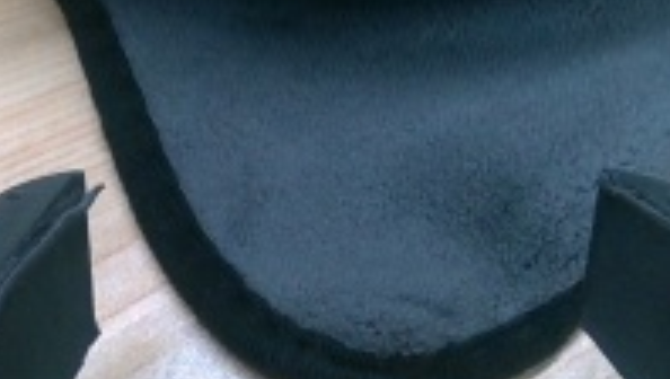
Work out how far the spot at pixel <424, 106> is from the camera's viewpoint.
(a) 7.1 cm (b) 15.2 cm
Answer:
(b) 15.2 cm
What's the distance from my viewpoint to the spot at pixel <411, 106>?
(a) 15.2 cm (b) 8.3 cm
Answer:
(a) 15.2 cm
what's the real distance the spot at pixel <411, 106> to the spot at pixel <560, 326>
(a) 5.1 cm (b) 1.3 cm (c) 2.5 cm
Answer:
(a) 5.1 cm
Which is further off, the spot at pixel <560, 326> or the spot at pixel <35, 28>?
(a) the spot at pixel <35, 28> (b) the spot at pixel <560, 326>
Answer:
(a) the spot at pixel <35, 28>
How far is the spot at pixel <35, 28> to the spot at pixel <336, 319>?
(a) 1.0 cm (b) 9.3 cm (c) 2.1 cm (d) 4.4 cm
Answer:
(b) 9.3 cm
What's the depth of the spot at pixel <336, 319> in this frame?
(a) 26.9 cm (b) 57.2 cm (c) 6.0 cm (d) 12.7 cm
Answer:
(d) 12.7 cm
